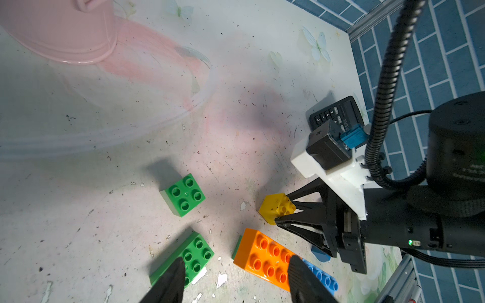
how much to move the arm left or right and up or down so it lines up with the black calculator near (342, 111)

255 millimetres to the right, 6 millimetres up.

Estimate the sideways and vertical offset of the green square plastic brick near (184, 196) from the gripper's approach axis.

55 millimetres to the left, 22 millimetres down.

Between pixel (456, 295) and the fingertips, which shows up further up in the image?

The fingertips.

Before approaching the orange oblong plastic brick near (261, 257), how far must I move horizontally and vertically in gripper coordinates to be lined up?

22 millimetres to the right, 48 millimetres down.

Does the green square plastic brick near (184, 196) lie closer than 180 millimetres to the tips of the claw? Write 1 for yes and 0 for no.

1

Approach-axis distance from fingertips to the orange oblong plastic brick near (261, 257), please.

Roughly 35 millimetres.

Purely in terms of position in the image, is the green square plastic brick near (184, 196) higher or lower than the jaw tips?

Higher.

